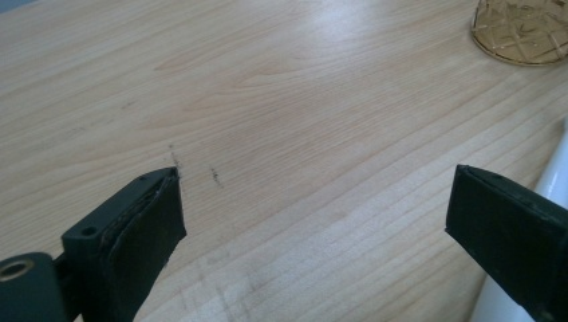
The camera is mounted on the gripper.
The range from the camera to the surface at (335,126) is 8 in.
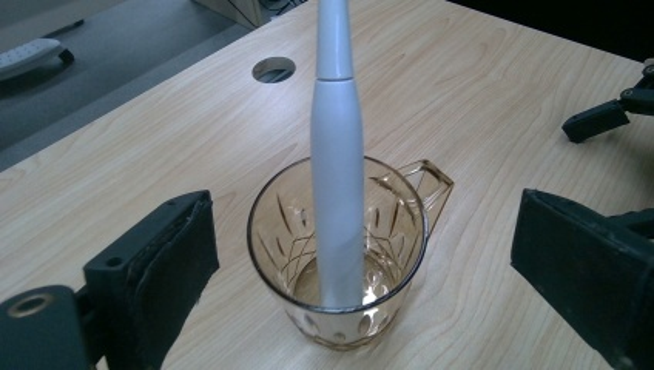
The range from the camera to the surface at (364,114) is 13 in.
